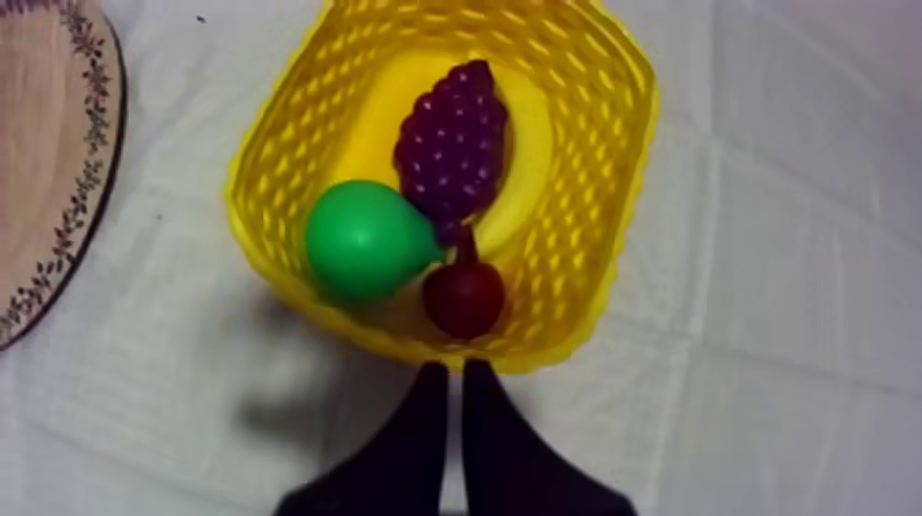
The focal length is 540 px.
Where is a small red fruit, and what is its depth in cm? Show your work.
Position in the image: (464, 295)
Opposite edges: (436, 326), (494, 268)
Span in pixels = √((494 − 436)² + (326 − 268)²) = 82 px
Actual span ≈ 4.5 cm
Depth = focal length × actual span / span in pixels = 540 × 4.5 / 82 = 29.6 cm
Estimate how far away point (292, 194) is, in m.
0.277
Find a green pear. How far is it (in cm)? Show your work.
Position in the image: (365, 240)
Opposite edges: (310, 276), (411, 205)
Span in pixels = √((411 − 310)² + (276 − 205)²) = 123 px
Actual span ≈ 6.5 cm
Depth = focal length × actual span / span in pixels = 540 × 6.5 / 123 = 28.5 cm
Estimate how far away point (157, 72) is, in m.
0.301
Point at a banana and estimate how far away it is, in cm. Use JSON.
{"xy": [533, 179], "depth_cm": 31.5}
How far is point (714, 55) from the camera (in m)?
0.412
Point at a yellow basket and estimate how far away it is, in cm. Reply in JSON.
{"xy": [605, 84], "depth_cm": 29.9}
